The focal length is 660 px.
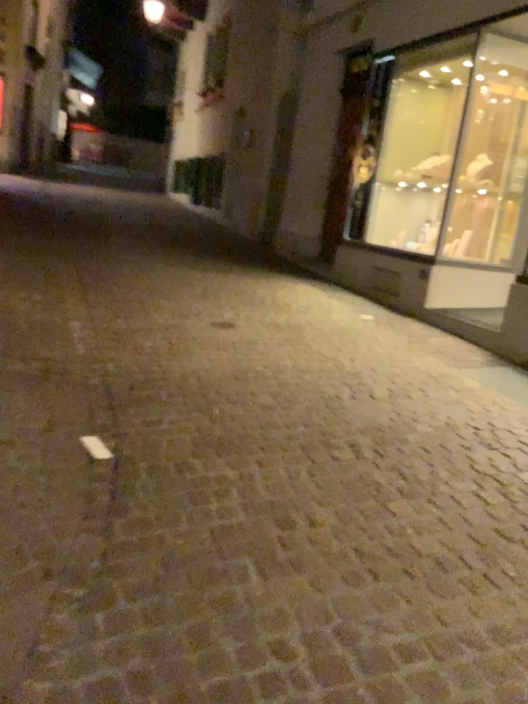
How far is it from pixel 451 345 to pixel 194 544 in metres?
3.18

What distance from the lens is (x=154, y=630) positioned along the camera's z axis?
1.74 meters

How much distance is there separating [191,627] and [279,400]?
165cm

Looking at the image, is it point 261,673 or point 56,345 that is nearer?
point 261,673

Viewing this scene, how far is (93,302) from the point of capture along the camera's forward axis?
4.68 meters

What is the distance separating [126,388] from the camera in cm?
325

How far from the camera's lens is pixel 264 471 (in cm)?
261

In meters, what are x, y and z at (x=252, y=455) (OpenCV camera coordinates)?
(-0.05, 0.43, 2.72)

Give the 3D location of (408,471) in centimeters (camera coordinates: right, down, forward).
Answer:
(59, 49, 271)

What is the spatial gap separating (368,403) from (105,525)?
1663 millimetres

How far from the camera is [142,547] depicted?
207 cm

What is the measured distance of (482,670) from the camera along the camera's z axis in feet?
5.52

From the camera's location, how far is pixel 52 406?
2919mm

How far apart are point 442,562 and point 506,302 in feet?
9.39

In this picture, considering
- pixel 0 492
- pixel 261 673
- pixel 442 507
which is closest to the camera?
pixel 261 673

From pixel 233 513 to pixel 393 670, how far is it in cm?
80

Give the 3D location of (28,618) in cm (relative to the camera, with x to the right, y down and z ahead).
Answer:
(-62, 70, 174)

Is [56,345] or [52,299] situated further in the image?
[52,299]

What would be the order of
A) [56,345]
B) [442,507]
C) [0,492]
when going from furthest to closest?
1. [56,345]
2. [442,507]
3. [0,492]

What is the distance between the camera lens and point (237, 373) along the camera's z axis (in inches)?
144

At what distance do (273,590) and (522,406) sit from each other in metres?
2.23

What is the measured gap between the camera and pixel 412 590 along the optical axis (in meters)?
1.97

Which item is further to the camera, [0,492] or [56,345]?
[56,345]
